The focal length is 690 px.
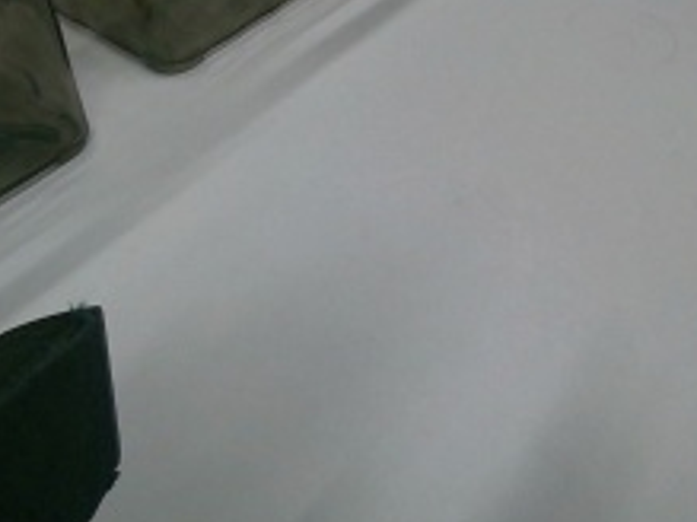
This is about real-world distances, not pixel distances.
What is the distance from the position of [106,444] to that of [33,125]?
0.12 meters

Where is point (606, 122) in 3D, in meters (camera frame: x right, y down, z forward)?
(0.081, -0.043, 0.214)

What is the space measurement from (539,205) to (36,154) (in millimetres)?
135

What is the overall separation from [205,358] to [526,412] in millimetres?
73

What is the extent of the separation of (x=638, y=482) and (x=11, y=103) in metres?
0.17

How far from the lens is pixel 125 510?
136 mm

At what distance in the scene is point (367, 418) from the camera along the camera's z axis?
0.491ft

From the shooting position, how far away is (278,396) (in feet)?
0.50

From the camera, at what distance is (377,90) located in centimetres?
21.9

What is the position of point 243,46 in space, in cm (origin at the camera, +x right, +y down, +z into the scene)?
(-3.4, -7.0, 22.9)

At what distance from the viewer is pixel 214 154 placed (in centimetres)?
19.8

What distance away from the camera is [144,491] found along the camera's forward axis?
13.8 cm

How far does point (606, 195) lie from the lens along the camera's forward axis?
0.20 meters

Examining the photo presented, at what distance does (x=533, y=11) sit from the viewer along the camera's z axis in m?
0.25

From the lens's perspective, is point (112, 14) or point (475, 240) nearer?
point (475, 240)

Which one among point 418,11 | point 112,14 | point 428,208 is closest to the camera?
point 428,208

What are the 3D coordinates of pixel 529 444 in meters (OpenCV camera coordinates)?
(0.040, 0.040, 0.147)

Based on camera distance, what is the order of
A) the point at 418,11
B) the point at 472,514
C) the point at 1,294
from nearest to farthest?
the point at 472,514 < the point at 1,294 < the point at 418,11

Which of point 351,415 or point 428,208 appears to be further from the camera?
point 428,208

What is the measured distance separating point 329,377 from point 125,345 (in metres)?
0.05

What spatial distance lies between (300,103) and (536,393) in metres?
0.11

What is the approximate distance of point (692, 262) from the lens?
0.18 meters

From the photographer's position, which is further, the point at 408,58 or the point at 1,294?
the point at 408,58
